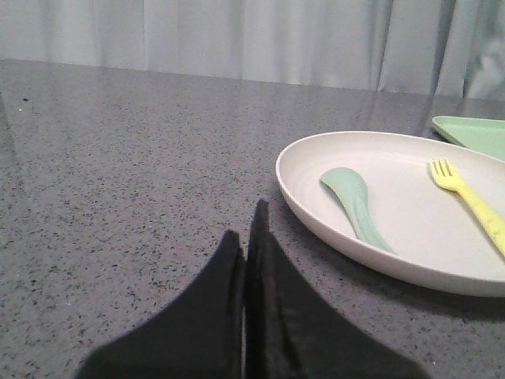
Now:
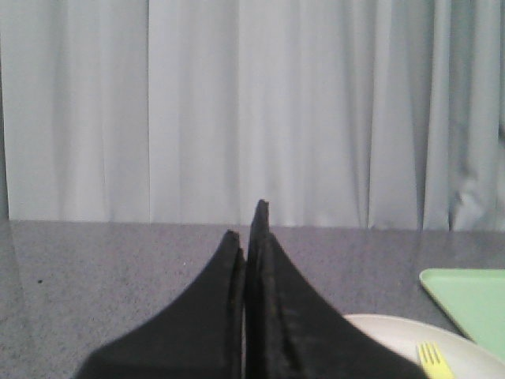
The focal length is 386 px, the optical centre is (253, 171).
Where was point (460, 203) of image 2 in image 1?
[479, 67]
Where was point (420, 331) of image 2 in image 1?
[433, 149]
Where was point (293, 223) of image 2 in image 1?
[299, 80]
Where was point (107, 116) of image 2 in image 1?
out of view
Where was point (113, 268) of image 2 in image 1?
[106, 98]
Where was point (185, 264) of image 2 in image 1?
[183, 101]
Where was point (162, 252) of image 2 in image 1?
[158, 91]
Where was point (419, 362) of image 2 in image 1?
[429, 175]
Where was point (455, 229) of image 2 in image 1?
[469, 96]
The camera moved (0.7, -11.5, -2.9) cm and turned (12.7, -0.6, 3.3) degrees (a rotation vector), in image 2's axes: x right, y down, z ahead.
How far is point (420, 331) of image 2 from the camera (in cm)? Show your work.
In image 1: (433, 149)
Lens distortion: small
Without the rotation = (433, 149) rotated by (-12.7, 0.6, -3.3) degrees = (441, 225)
Parallax in y = 225 - 331 = -106 px
Pixels from centre = 225 - 171 = 54 px
Depth = (focal length * move down - pixels from centre * move ahead) / parallax = (386 * (-11.5) - 54 * (-2.9)) / (-106) = (-4439 - (-156.6)) / (-106) = -4282.4 / (-106) = 40.4 cm
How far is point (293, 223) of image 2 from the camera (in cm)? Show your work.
In image 1: (299, 80)
Lens distortion: small
Without the rotation = (299, 80) rotated by (-12.7, 0.6, -3.3) degrees = (299, 165)
Parallax in y = 165 - 223 = -58 px
Pixels from centre = 165 - 171 = -6 px
Depth = (focal length * move down - pixels from centre * move ahead) / parallax = (386 * (-11.5) - (-6) * (-2.9)) / (-58) = (-4439 - 17.4) / (-58) = -4456.4 / (-58) = 76.8 cm
